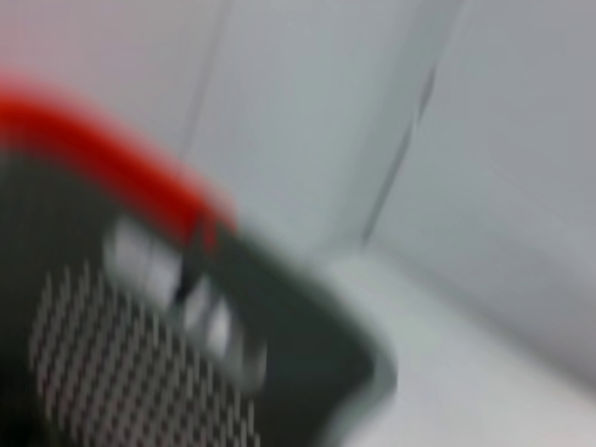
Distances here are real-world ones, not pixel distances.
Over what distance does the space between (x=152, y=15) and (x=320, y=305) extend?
215 mm

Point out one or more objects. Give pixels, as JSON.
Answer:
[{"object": "red band", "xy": [78, 140]}]

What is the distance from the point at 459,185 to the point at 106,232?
1.706 feet

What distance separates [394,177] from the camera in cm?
86.1

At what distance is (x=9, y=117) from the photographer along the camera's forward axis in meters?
0.384

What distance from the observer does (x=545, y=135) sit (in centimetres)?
77.2

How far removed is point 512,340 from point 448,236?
0.138 m

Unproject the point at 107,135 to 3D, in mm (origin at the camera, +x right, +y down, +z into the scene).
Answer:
(-100, -47, 398)

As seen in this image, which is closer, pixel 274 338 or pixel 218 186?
pixel 274 338

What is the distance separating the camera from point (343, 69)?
65.0 centimetres

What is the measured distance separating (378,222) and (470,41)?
23.2 centimetres

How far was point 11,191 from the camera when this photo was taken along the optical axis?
396 mm

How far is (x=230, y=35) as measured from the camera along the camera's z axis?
1.663 ft

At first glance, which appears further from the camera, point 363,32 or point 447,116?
point 447,116

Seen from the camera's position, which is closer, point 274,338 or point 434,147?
point 274,338

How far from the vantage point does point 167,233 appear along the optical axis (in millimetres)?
376

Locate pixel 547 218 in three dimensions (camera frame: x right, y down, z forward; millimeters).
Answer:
(268, -6, 788)

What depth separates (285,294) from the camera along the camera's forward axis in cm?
34.3
